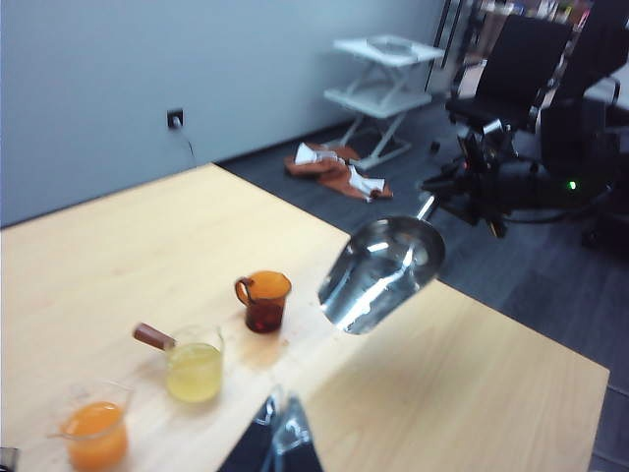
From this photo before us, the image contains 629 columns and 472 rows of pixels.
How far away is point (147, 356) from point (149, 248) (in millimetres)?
217

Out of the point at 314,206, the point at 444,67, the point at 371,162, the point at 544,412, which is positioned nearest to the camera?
the point at 544,412

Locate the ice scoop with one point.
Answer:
(383,270)

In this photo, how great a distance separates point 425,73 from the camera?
3.868 m

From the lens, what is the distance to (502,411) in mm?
527

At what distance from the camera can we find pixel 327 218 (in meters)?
2.398

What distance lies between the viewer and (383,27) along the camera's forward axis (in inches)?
133.01

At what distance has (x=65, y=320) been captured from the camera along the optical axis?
1.786 ft

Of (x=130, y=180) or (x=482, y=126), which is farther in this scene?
(x=482, y=126)

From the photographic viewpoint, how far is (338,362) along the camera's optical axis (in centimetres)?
55.5

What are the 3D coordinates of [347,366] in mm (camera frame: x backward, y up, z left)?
(-551, -159, -30)

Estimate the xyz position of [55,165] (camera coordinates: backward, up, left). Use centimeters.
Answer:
(-186.0, 29.7, 110.9)

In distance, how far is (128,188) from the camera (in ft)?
7.275

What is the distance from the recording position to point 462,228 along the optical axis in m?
2.462

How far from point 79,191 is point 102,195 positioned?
0.122m

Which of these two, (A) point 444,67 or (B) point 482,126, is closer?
(B) point 482,126

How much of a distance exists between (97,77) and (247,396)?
179.0cm

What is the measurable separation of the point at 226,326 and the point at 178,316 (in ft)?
0.211
